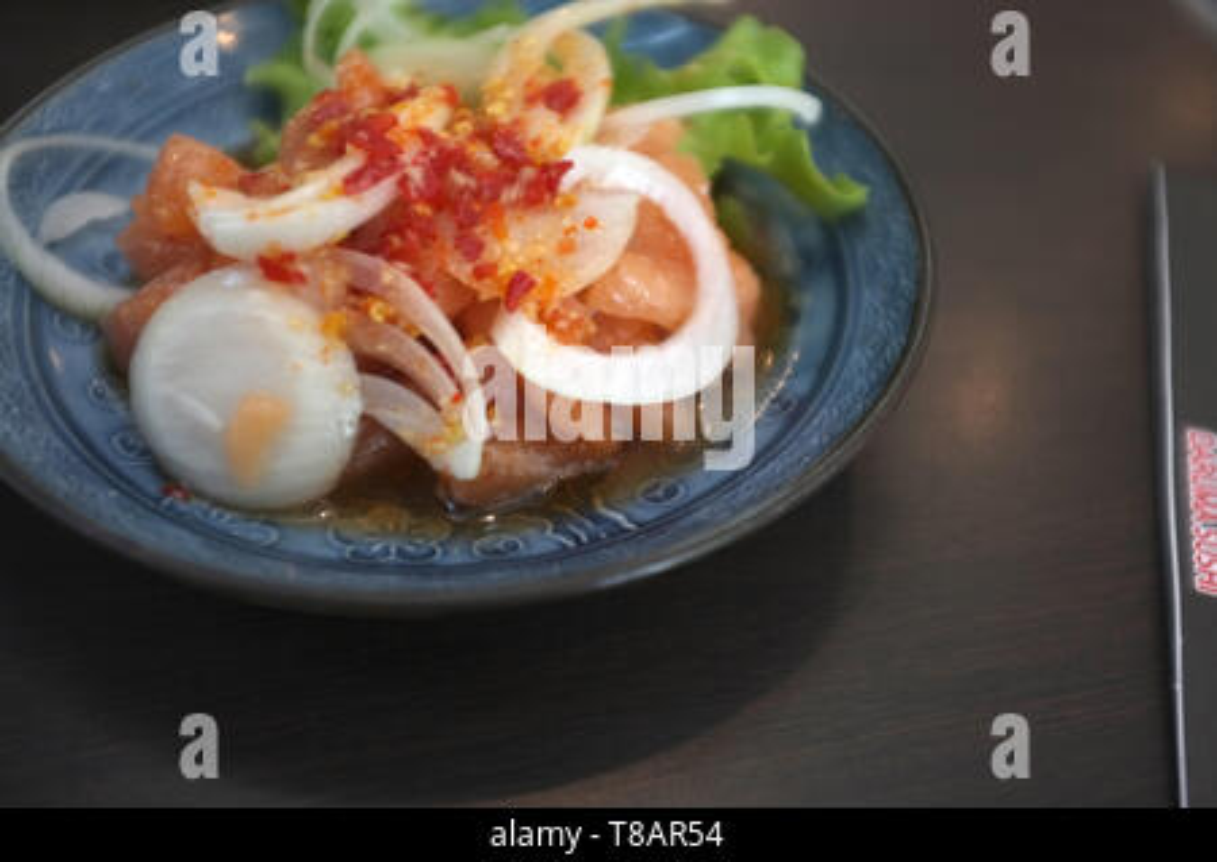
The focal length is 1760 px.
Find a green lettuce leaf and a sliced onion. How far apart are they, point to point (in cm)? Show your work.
Green lettuce leaf: pixel (742, 125), depth ≈ 39.0 cm
Sliced onion: pixel (642, 363), depth ≈ 33.9 cm
Difference across the image ≈ 5.9 cm
Depth difference = 39.0 − 33.9 = 5.1 cm
Total distance = √(difference across the image² + depth difference²) = √(5.9² + 5.1²) = 7.8 cm
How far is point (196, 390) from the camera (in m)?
0.326
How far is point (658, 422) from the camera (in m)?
0.345
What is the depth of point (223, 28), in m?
0.405
